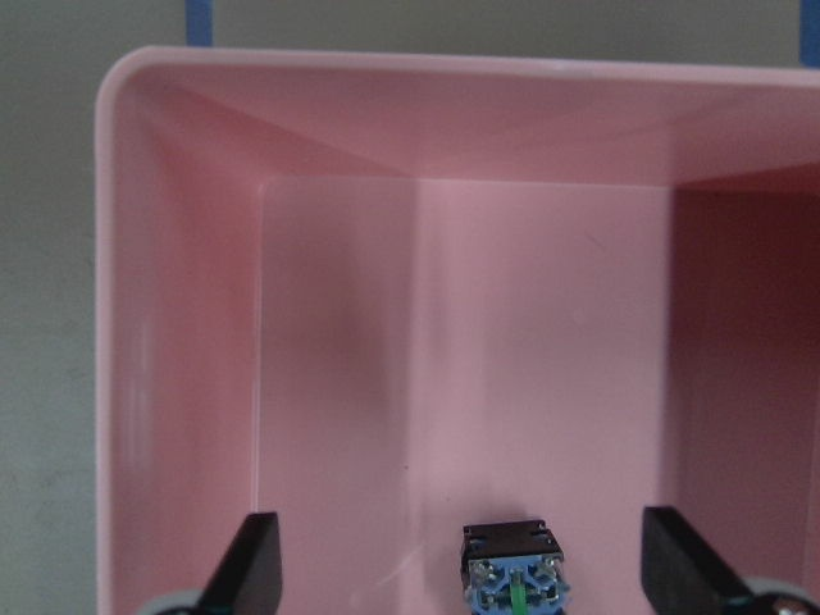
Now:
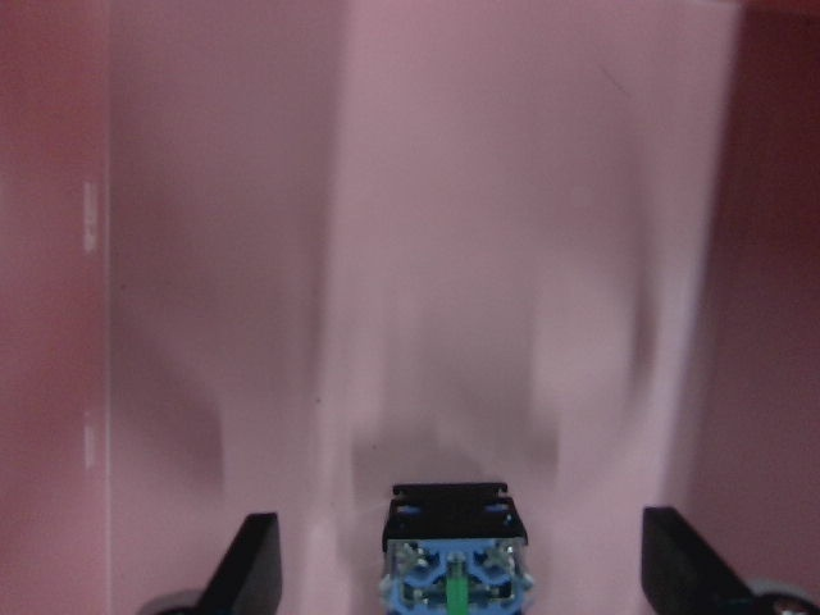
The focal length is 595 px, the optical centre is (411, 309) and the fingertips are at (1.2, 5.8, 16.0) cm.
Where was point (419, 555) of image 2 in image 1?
[490, 571]
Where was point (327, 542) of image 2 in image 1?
[417, 568]
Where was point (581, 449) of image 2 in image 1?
[595, 492]
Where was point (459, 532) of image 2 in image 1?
[516, 551]
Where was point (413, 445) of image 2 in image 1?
[476, 496]
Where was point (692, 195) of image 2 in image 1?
[654, 310]
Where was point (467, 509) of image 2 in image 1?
[519, 536]
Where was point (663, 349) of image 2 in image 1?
[644, 415]
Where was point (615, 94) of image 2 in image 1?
[596, 249]
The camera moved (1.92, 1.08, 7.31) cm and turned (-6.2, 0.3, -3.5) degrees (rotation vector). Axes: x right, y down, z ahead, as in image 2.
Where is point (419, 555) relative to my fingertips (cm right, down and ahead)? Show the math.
Match in image 1: (490, 571)
Lens distortion: small
Corrected for the turn = (490, 571) rotated by (6.2, -0.3, 3.5) degrees = (470, 501)
Disparity in y = 501 - 555 = -54 px
Pixels from centre = 501 - 309 = 192 px
Depth = (focal length * move down - pixels from centre * move ahead) / disparity = (595 * 1.08 - 192 * 7.31) / (-54) = (642.6 - 1403.52) / (-54) = -760.92 / (-54) = 14.1 cm
Right of the camera = (x - centre x) * depth / focal length = (419 - 411) * 14.1 / 595 = 0.2 cm
Down from the camera = (y - centre y) * depth / focal length = (555 - 309) * 14.1 / 595 = 5.8 cm
Offset = (right, down, depth) - fingertips = (0.2, 5.8, 14.1) - (1.2, 5.8, 16.0) = (-1.0, 0.0, -1.9) cm
Between the fingers? yes
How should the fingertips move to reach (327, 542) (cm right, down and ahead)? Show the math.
Match in image 1: (417, 568)
Lens distortion: small
Corrected for the turn = (417, 568) rotated by (6.2, -0.3, 3.5) degrees = (400, 494)
Disparity in x = 400 - 327 = 73 px
Pixels from centre = 400 - 411 = -11 px
Depth = (focal length * move right - pixels from centre * move ahead) / disparity = (595 * 1.92 - (-11) * 7.31) / 73 = (1142.4 - (-80.41)) / 73 = 1222.81 / 73 = 16.8 cm
Right of the camera = (x - centre x) * depth / focal length = (327 - 411) * 16.8 / 595 = -2.4 cm
Down from the camera = (y - centre y) * depth / focal length = (542 - 309) * 16.8 / 595 = 6.6 cm
Offset = (right, down, depth) - fingertips = (-2.4, 6.6, 16.8) - (1.2, 5.8, 16.0) = (-3.6, 0.8, 0.8) cm
Between the fingers? maybe
